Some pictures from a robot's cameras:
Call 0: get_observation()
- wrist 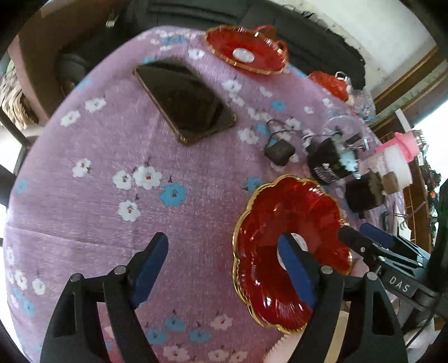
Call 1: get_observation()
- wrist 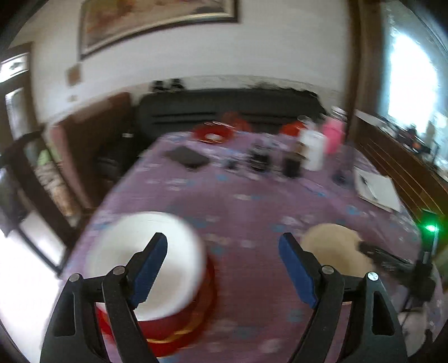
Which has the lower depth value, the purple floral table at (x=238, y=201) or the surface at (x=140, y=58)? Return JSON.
{"answer": "purple floral table at (x=238, y=201)"}

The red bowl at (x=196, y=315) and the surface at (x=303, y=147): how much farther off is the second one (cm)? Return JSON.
{"answer_cm": 24.8}

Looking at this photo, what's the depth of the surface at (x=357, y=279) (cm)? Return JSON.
{"answer_cm": 6.1}

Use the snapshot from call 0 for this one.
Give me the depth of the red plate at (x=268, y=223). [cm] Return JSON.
{"answer_cm": 16.6}

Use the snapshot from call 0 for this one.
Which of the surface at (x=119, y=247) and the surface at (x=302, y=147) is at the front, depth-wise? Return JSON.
{"answer": "surface at (x=119, y=247)"}

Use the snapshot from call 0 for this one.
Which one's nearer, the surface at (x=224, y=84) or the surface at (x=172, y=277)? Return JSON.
{"answer": "surface at (x=172, y=277)"}

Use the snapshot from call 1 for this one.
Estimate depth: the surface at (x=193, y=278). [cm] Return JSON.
{"answer_cm": 15.4}

